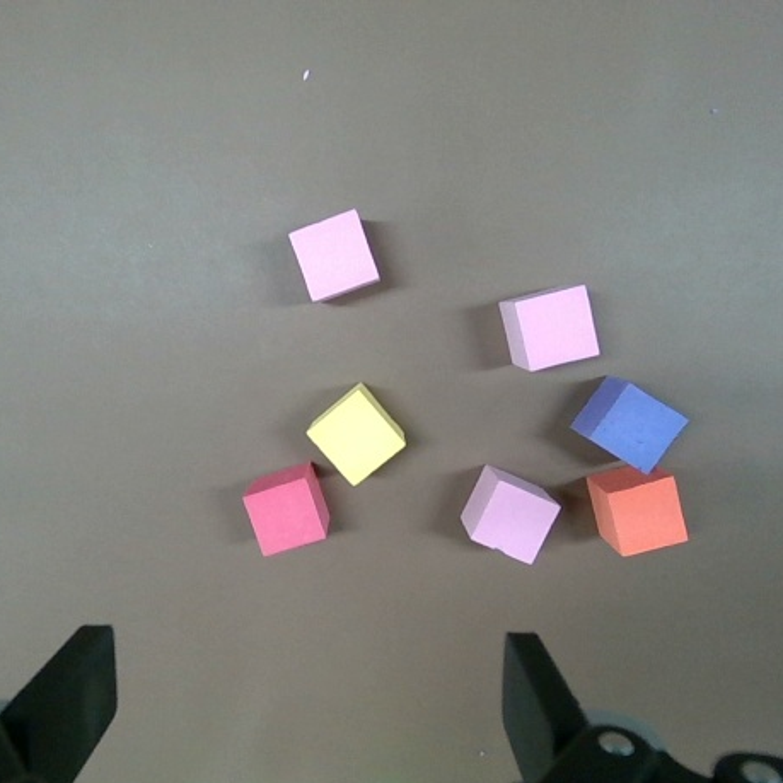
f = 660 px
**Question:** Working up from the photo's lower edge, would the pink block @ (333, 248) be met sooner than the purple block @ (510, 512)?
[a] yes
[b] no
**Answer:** [b] no

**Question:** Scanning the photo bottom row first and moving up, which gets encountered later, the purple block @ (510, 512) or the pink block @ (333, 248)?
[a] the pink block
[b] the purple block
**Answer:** [a] the pink block

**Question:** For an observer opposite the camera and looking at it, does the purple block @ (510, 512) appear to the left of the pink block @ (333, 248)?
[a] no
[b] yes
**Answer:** [b] yes

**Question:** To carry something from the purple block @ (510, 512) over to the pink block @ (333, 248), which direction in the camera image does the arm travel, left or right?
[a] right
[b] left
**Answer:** [b] left

